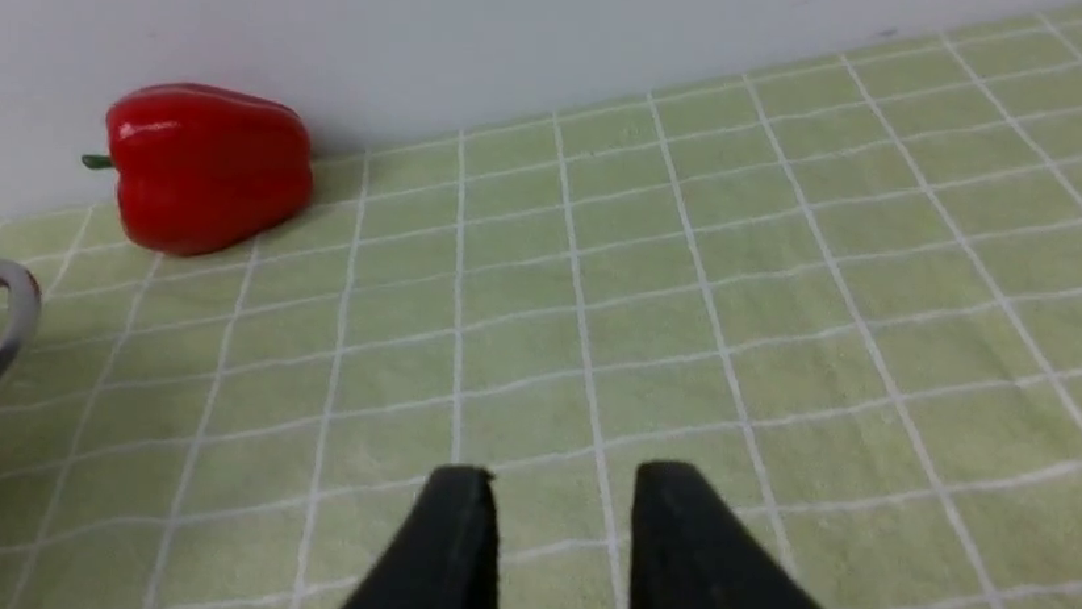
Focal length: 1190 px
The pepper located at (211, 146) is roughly 89 mm across.
